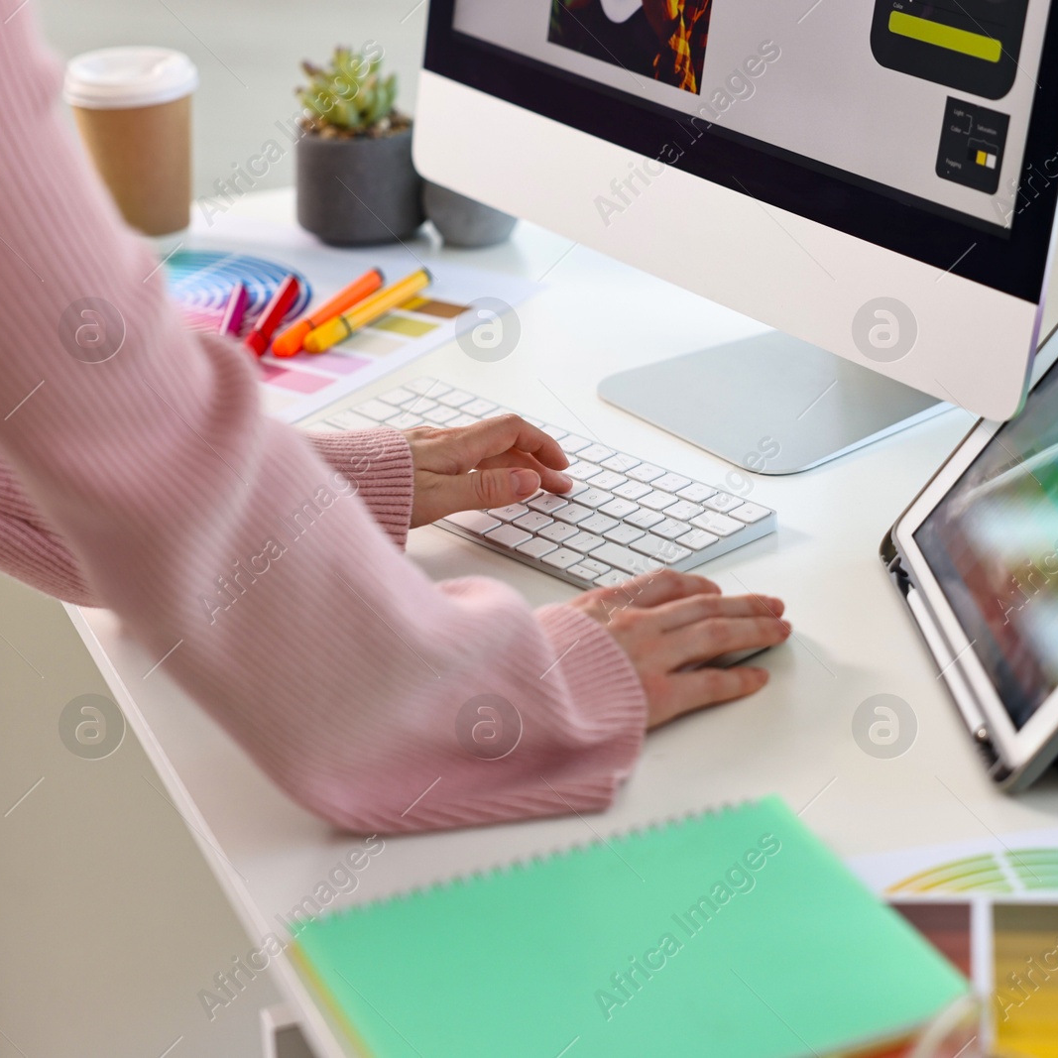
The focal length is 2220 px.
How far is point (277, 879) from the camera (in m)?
0.918
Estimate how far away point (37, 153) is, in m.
0.840
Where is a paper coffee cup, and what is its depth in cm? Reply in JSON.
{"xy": [137, 129], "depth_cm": 152.2}
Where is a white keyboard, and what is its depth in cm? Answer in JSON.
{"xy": [592, 515], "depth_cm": 115.3}
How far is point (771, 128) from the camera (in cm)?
118.2
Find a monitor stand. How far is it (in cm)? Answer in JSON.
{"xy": [770, 404], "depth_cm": 129.1}
